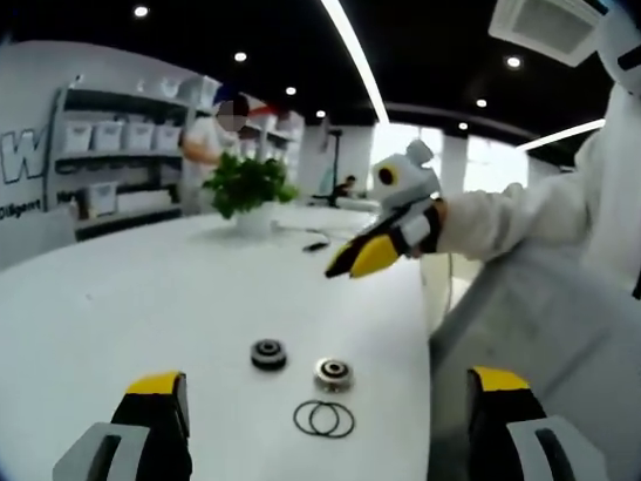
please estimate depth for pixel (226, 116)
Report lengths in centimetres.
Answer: 145.1
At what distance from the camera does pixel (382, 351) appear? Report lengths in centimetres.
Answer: 30.3
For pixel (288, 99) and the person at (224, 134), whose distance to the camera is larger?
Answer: pixel (288, 99)
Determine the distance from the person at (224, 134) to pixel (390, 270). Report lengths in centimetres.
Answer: 143.6
